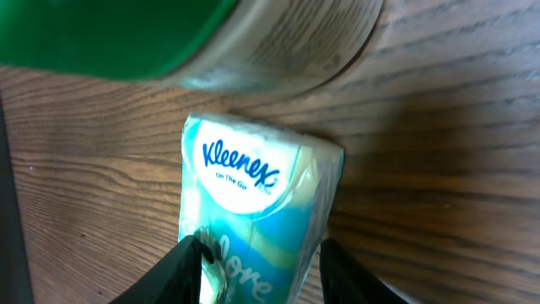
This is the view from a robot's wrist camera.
Report the depth value at the surface at (x=16, y=160). 26 cm
Tell me the distance between the camera and the surface at (x=283, y=83). 8 cm
Which is the more faraway one, the surface at (x=169, y=218) or the surface at (x=383, y=70)? the surface at (x=169, y=218)
Please tell me the depth of the surface at (x=282, y=150) as seen from the camera. 8 cm
depth from camera for the surface at (x=415, y=91) 8 cm
